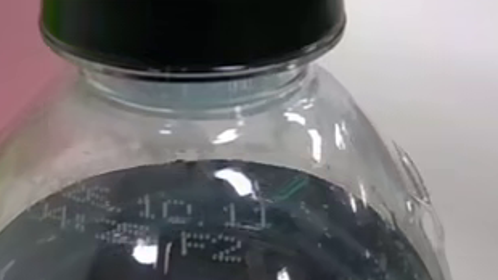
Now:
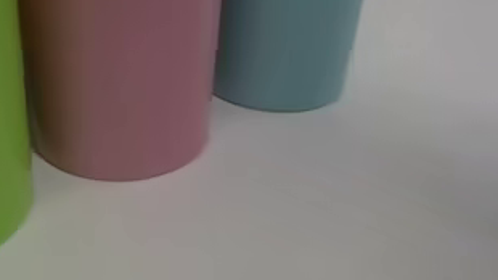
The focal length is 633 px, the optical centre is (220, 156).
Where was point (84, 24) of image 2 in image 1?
out of view
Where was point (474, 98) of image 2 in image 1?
[476, 52]
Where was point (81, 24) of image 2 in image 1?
out of view
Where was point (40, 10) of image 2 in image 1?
out of view
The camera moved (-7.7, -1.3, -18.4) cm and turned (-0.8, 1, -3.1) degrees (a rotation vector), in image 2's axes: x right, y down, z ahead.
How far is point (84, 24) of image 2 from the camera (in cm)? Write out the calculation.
Same point in image 1: out of view, so can't triangulate
Depth ≈ 41.2 cm
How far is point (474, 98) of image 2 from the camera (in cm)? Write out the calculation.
Same point in image 1: (476, 52)
Lens distortion: small
Corrected for the turn = (476, 52) rotated by (0.8, -1, 3.1) degrees = (469, 57)
Parallax in y = 57 − 98 = -41 px
Pixels from centre = 57 − 156 = -99 px
Depth = (focal length × move down − pixels from centre × move ahead) ÷ parallax = (633 × (-1.3) − (-99) × (-18.4)) ÷ (-41) = (-822.9 − 1821.6) ÷ (-41) = -2644.5 ÷ (-41) = 64.5 cm
